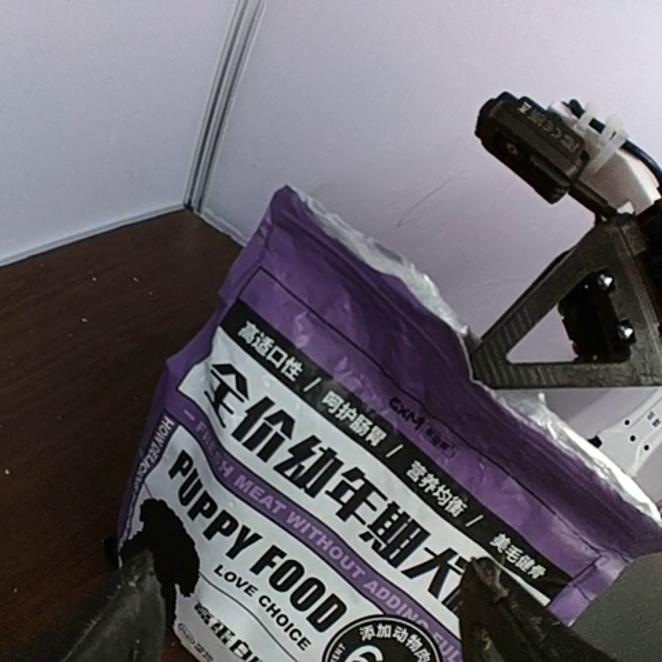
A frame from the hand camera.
### Along the approach direction, how far must the gripper still advance to reach the bag at pixel (x=327, y=454) in centimeters? Number only.
10.9

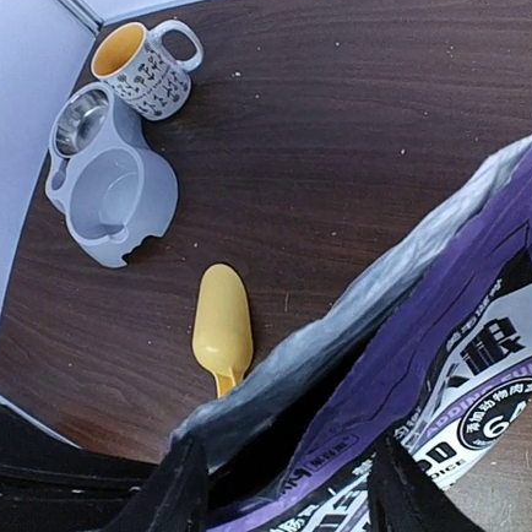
### Along the approach direction, how far must the gripper still advance to reach the yellow scoop at pixel (x=221, y=332) in centimeters? Number only.
25.9

